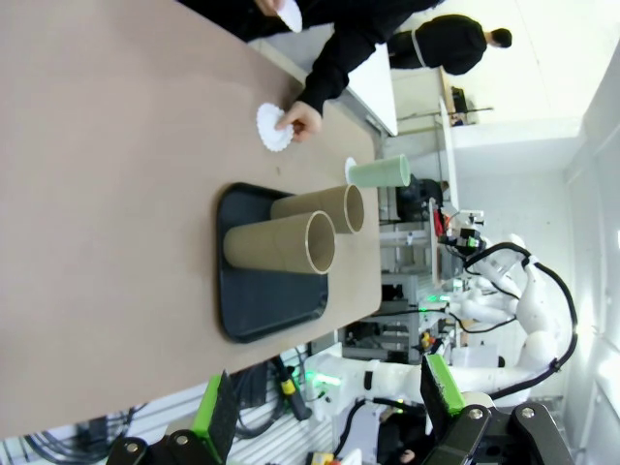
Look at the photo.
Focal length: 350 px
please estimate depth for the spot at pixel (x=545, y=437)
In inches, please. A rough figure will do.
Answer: roughly 3 inches
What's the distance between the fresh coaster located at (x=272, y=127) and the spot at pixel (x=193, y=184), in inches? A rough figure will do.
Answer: roughly 9 inches
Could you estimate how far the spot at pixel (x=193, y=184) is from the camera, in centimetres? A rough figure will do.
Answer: roughly 48 centimetres
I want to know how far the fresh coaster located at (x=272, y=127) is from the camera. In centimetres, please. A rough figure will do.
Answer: roughly 65 centimetres
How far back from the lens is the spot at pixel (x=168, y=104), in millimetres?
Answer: roughly 435 millimetres
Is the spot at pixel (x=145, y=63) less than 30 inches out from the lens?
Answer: yes
